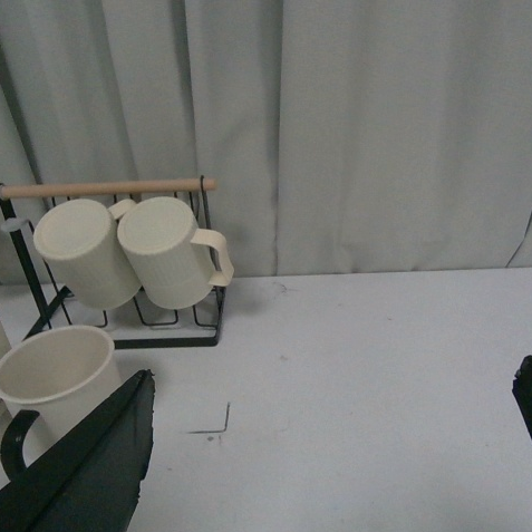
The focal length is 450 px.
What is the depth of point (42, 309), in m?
0.530
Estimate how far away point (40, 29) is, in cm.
42.1
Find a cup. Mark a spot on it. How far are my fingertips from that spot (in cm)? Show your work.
Where the fingertips would meet: at (315, 372), depth ~ 10.0 cm
Cup: at (164, 244), depth ~ 41.1 cm
Ahead = object depth - fingertip depth = 41.1 - 10.0 = 31.1 cm
Right of the fingertips ~ -11.5 cm
Down from the fingertips ~ -4.9 cm
Distance = sqrt(ahead**2 + right**2 + down**2) = sqrt(31.1**2 + (-11.5)**2 + (-4.9)**2) = 33.5 cm
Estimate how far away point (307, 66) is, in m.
0.458
